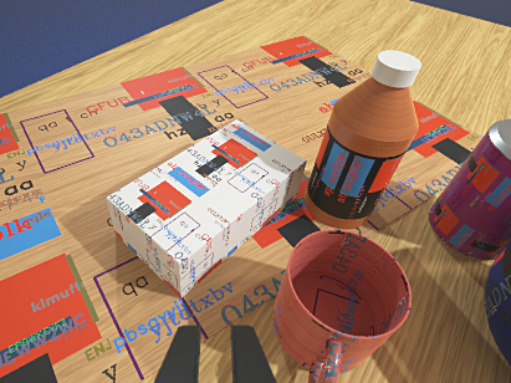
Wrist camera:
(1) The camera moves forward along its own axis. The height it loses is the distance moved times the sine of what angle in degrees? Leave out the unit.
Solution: 46
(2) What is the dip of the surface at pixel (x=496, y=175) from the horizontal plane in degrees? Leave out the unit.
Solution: 90
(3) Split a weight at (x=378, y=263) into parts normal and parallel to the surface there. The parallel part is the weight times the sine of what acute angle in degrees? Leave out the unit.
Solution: 90
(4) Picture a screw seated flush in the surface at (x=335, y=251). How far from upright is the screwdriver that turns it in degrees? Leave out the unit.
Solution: 90
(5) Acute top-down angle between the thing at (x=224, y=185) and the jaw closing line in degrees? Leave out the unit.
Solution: 46
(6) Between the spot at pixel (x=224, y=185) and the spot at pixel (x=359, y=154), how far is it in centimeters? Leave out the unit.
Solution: 11.1
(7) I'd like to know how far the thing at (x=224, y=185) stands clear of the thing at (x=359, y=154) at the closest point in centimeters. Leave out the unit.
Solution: 0.8
